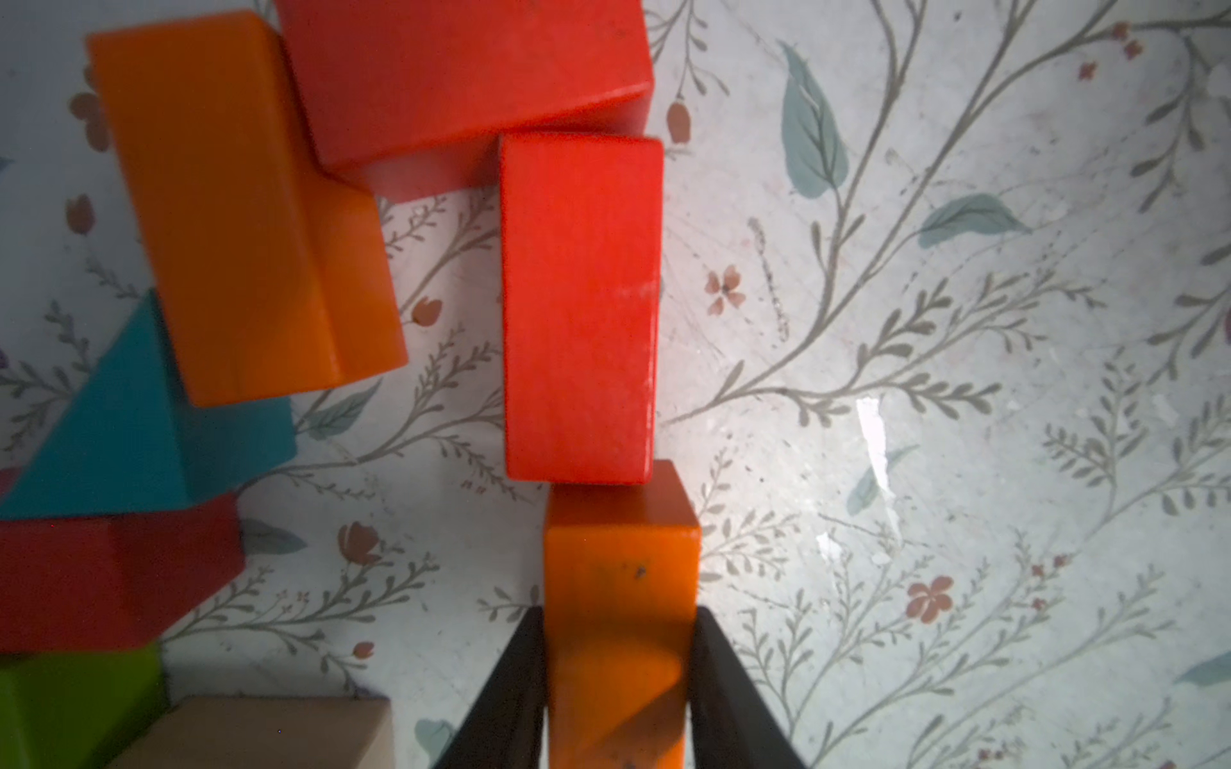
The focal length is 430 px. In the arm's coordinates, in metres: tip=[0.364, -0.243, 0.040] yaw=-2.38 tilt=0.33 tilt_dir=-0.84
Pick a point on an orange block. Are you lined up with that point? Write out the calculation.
Orange block: at (619, 566)
Going straight down, the gripper lands at: (615, 627)
Offset right in the picture ≈ 0.001 m
Offset up in the picture ≈ 0.020 m
Picture right, in the arm's axes = (cos(yaw), sin(yaw)) = (cos(-2.38), sin(-2.38)) = (-0.724, -0.690)
Picture up, in the arm's axes = (-sin(yaw), cos(yaw)) = (0.690, -0.724)
Move = offset right · picture right + offset up · picture up = 0.001 · (-0.724, -0.690) + 0.020 · (0.690, -0.724) = (0.013, -0.015) m
Target = tip + move = (0.364, -0.243) + (0.013, -0.015) = (0.377, -0.258) m
Length of the move = √(0.013² + (-0.015)²) = 0.01985 m
Lined up (within 0.02 m)? 0.01985 < 0.02, so yes
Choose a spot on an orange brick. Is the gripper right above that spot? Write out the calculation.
Orange brick: at (247, 220)
Going straight down, the gripper lands at: (615, 627)
Offset right in the picture ≈ -0.063 m
Offset up in the picture ≈ 0.078 m
Picture right, in the arm's axes = (cos(yaw), sin(yaw)) = (cos(-2.38), sin(-2.38)) = (-0.724, -0.690)
Picture up, in the arm's axes = (-sin(yaw), cos(yaw)) = (0.690, -0.724)
Move = offset right · picture right + offset up · picture up = -0.063 · (-0.724, -0.690) + 0.078 · (0.690, -0.724) = (0.099, -0.013) m
Target = tip + move = (0.364, -0.243) + (0.099, -0.013) = (0.463, -0.256) m
Length of the move = √(0.099² + (-0.013)²) = 0.100 m
Lined up (within 0.02 m)? 0.100 ≥ 0.02, so no
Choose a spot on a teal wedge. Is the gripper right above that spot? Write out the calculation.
Teal wedge: at (133, 425)
Going straight down, the gripper lands at: (615, 627)
Offset right in the picture ≈ -0.090 m
Offset up in the picture ≈ 0.045 m
Picture right, in the arm's axes = (cos(yaw), sin(yaw)) = (cos(-2.38), sin(-2.38)) = (-0.724, -0.690)
Picture up, in the arm's axes = (-sin(yaw), cos(yaw)) = (0.690, -0.724)
Move = offset right · picture right + offset up · picture up = -0.090 · (-0.724, -0.690) + 0.045 · (0.690, -0.724) = (0.096, 0.030) m
Target = tip + move = (0.364, -0.243) + (0.096, 0.030) = (0.460, -0.213) m
Length of the move = √(0.096² + 0.030²) = 0.101 m
Lined up (within 0.02 m)? 0.101 ≥ 0.02, so no
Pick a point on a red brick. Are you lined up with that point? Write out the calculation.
Red brick: at (579, 307)
Going straight down, the gripper lands at: (615, 627)
Offset right in the picture ≈ -0.006 m
Offset up in the picture ≈ 0.064 m
Picture right, in the arm's axes = (cos(yaw), sin(yaw)) = (cos(-2.38), sin(-2.38)) = (-0.724, -0.690)
Picture up, in the arm's axes = (-sin(yaw), cos(yaw)) = (0.690, -0.724)
Move = offset right · picture right + offset up · picture up = -0.006 · (-0.724, -0.690) + 0.064 · (0.690, -0.724) = (0.049, -0.042) m
Target = tip + move = (0.364, -0.243) + (0.049, -0.042) = (0.413, -0.285) m
Length of the move = √(0.049² + (-0.042)²) = 0.065 m
Lined up (within 0.02 m)? 0.065 ≥ 0.02, so no
